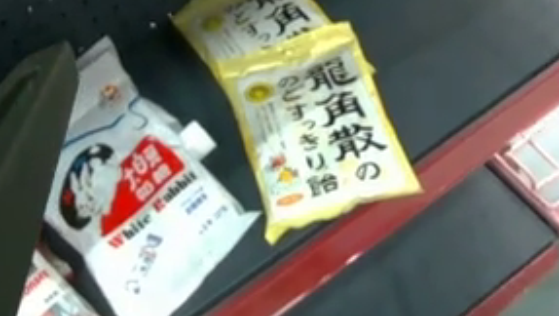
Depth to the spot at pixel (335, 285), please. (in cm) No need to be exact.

Roughly 92 cm.

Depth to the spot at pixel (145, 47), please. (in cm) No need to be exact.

Roughly 66 cm.

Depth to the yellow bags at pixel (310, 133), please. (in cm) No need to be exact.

Roughly 56 cm.

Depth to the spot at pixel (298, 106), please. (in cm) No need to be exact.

Roughly 58 cm.

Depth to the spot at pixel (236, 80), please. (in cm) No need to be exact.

Roughly 60 cm.

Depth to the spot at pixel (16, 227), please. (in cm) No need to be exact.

Roughly 10 cm.

